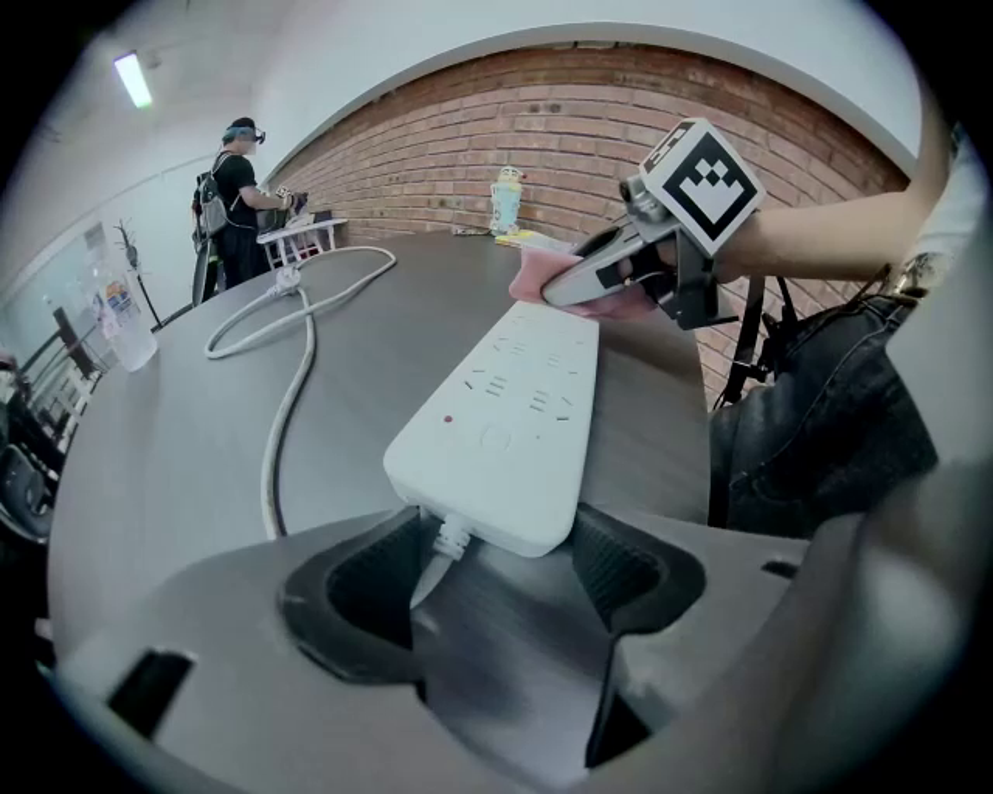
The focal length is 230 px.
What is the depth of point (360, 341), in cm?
20.2
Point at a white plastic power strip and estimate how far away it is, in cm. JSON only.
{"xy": [491, 453], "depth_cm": 9.9}
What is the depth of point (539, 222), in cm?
68.9
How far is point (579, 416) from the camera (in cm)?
12.1
